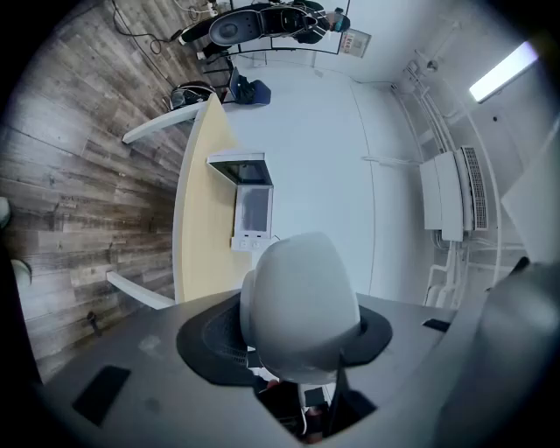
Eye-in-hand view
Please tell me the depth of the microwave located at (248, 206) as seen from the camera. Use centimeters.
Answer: The depth is 77.9 centimeters.
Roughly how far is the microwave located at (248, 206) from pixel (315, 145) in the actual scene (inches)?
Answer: That's roughly 44.6 inches.
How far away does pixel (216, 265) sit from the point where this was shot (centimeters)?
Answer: About 58.3 centimeters from the camera.
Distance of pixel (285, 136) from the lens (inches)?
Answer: It's about 53.5 inches away.
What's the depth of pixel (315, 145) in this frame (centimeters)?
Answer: Estimated at 135.2 centimeters.
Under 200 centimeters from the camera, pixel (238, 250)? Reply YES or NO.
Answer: YES
